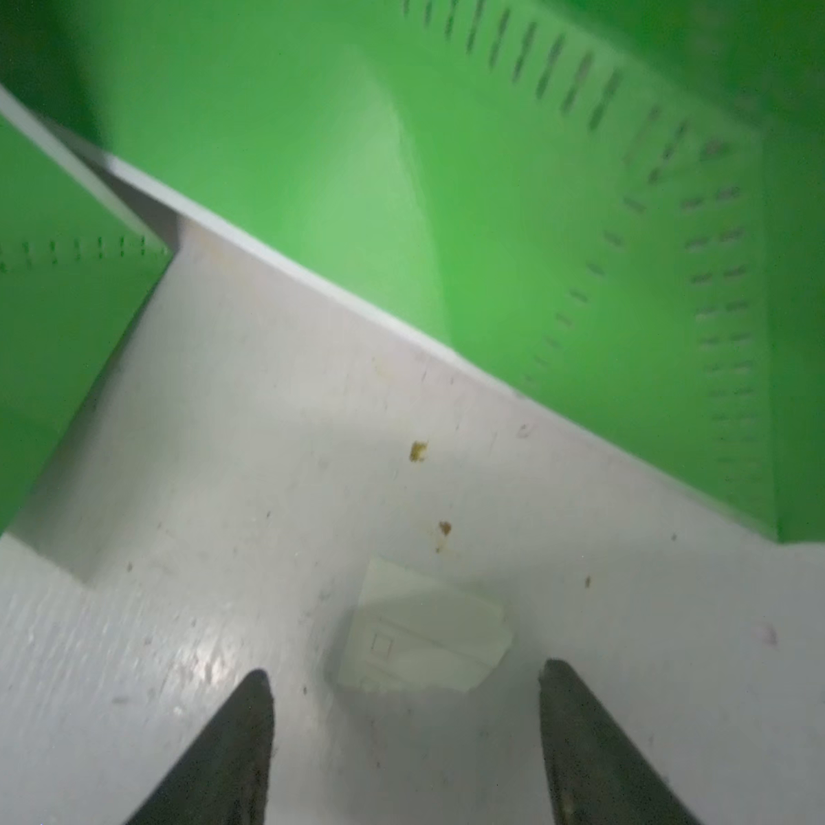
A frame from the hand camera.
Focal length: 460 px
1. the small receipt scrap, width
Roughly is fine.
3 cm.
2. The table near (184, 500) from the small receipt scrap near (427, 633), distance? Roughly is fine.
7 cm.
